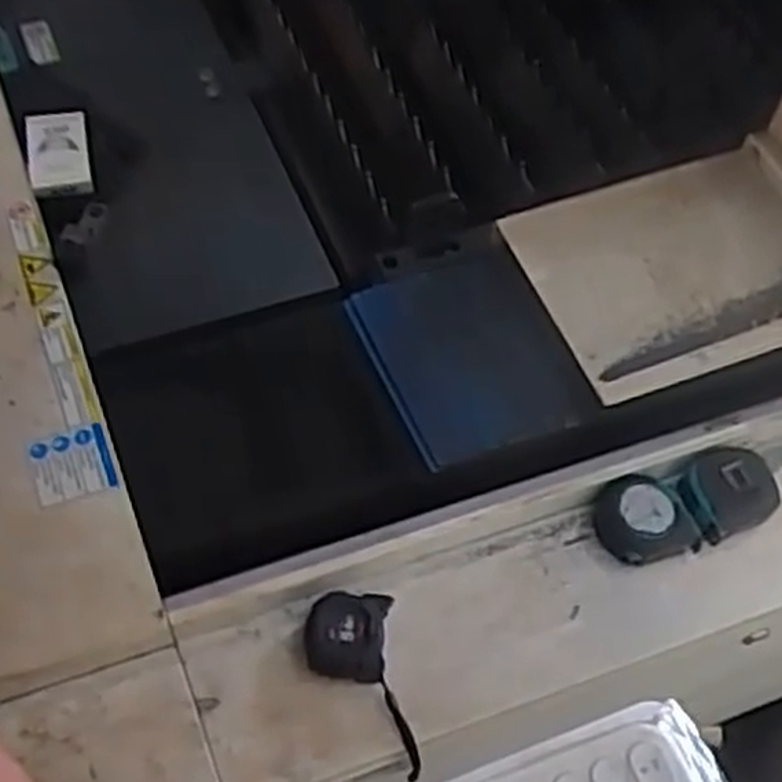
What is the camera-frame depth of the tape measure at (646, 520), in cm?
89.7
